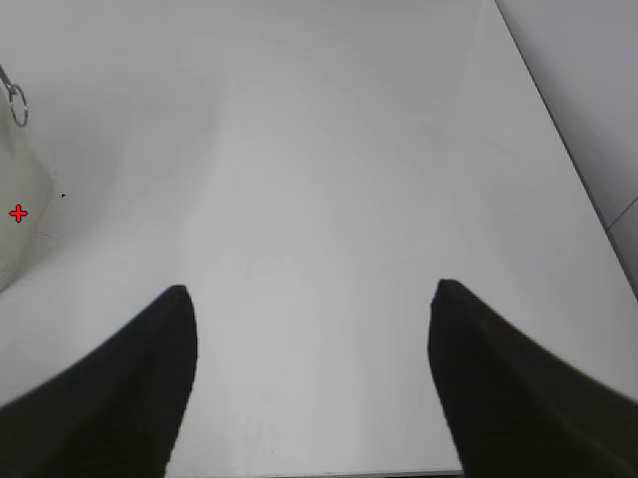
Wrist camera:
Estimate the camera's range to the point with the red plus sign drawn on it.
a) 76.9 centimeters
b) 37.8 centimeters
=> b
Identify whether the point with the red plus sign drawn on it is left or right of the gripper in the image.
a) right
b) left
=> b
